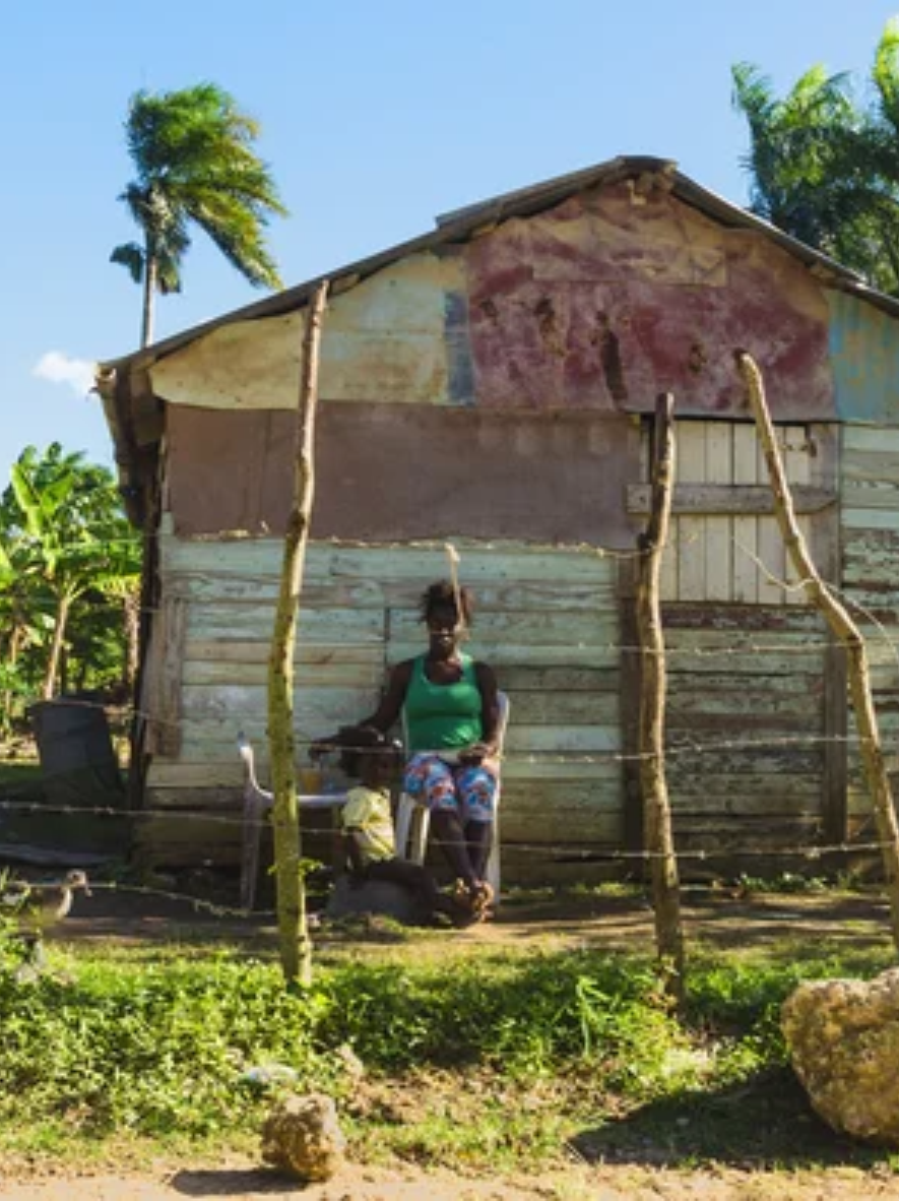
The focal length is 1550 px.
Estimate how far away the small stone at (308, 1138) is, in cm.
415.2
